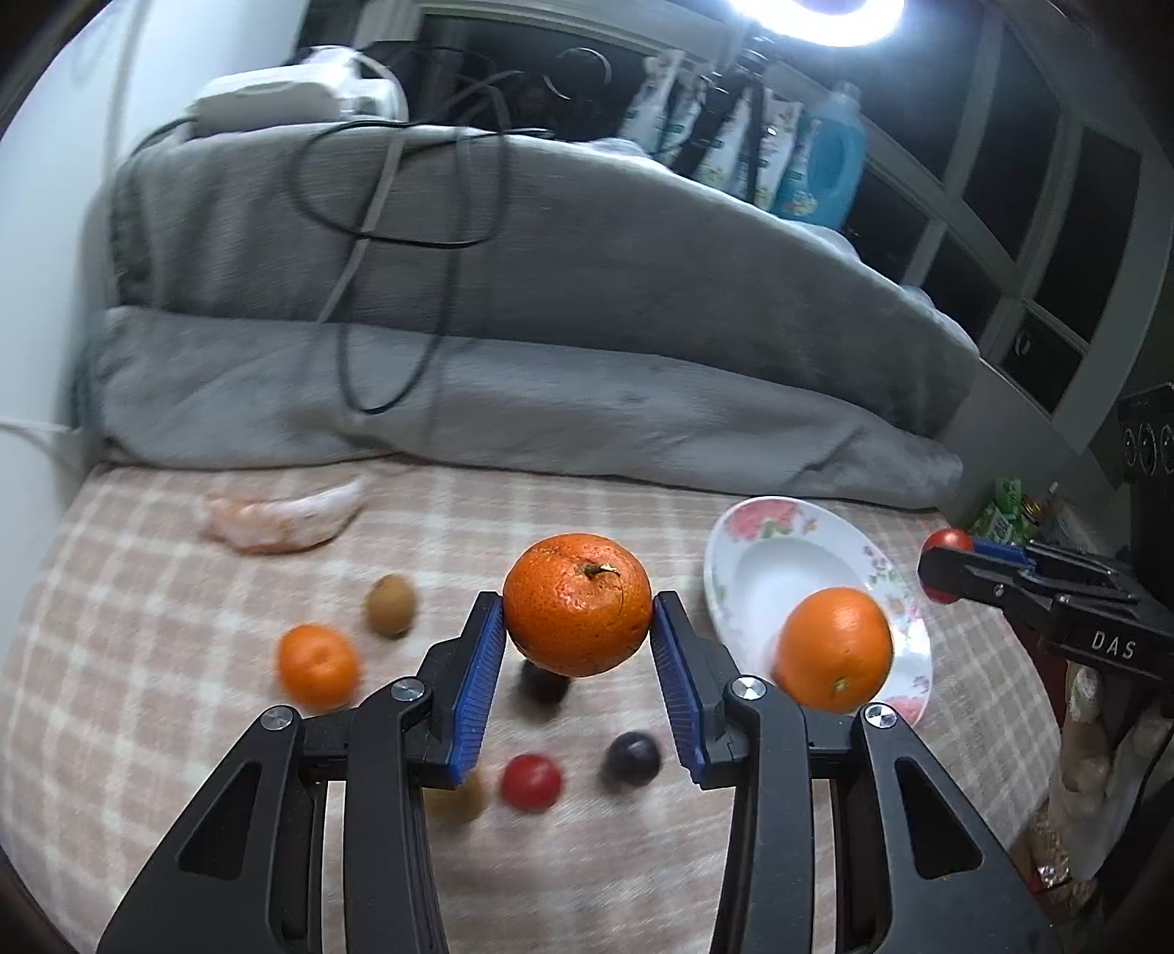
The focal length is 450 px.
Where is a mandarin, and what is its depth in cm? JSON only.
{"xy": [579, 602], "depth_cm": 10.4}
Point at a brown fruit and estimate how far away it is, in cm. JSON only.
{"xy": [392, 605], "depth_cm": 18.2}
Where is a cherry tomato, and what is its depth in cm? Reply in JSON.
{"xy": [530, 781], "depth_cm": 14.0}
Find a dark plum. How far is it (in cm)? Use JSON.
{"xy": [634, 759], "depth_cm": 15.9}
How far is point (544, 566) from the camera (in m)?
0.111
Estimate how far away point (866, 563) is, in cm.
27.4
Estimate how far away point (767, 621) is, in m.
0.245
